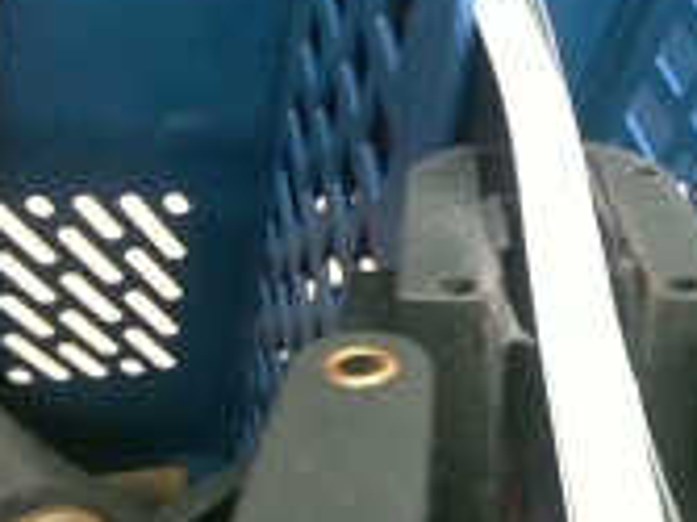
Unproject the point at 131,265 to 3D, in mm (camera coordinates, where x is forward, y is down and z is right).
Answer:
(254, 1, -58)

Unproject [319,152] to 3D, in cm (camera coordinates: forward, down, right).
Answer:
(16.7, -2.0, -0.5)

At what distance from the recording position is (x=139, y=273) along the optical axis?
0.258m

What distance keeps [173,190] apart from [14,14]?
0.064 meters

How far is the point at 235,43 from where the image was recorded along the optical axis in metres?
0.198

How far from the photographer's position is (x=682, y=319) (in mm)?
74

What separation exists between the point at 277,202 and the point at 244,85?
2.8 cm

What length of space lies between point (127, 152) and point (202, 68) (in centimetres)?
3.1

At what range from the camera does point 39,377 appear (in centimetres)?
29.0

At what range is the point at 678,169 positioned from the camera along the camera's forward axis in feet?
0.635

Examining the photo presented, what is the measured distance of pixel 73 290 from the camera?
0.847 ft

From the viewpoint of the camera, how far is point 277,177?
8.31 inches

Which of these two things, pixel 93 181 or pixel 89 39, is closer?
pixel 89 39

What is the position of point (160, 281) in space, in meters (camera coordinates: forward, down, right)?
(0.262, 0.005, -0.052)

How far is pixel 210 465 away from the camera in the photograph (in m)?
0.336

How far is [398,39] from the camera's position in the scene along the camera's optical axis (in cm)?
11.0

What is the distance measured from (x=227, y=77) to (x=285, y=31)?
21 millimetres

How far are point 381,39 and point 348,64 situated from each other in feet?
0.098

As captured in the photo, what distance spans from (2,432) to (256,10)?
13.8cm
